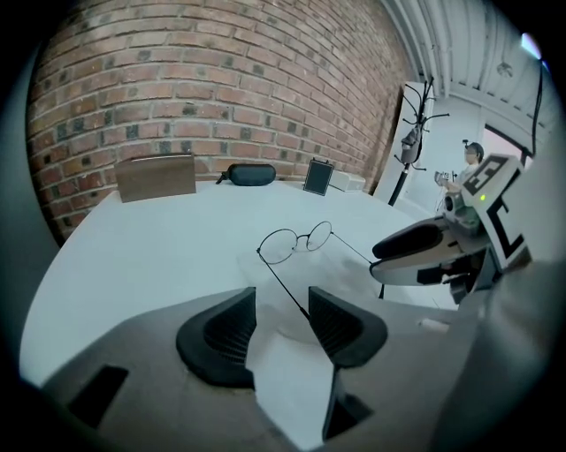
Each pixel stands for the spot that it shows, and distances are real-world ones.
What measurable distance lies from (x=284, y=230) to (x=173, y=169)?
11.50 inches

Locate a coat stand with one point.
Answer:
[414,132]

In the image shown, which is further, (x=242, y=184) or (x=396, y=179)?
(x=396, y=179)

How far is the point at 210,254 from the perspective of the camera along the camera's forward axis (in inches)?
6.59

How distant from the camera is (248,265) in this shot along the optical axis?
169 mm

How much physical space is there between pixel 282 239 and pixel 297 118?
1.722 feet

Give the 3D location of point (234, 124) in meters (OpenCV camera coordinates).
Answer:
(-0.160, -0.324, 0.367)

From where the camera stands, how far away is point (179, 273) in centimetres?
13.2

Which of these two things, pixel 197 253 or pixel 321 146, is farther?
pixel 321 146

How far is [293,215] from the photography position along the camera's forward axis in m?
0.308

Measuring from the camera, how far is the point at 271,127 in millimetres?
439

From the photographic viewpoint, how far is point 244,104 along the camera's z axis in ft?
1.126

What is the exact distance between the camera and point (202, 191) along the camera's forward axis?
329 millimetres

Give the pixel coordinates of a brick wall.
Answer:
[221,88]

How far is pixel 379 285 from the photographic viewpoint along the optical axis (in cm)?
17.2

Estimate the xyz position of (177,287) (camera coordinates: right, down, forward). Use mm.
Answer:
(-118, 72, 117)

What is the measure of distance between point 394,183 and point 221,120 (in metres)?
1.422

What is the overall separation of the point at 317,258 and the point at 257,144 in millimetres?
451

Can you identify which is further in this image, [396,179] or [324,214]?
[396,179]
